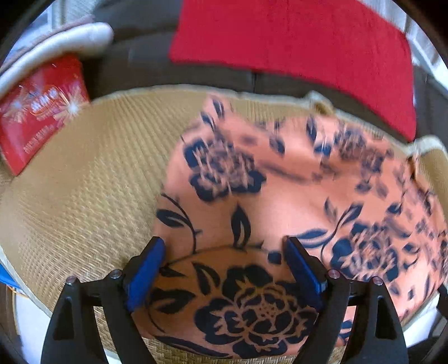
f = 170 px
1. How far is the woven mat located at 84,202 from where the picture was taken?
Around 6.3 inches.
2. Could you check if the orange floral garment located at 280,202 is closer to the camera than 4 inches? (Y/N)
N
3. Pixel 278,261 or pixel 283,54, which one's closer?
Pixel 278,261 is closer to the camera.
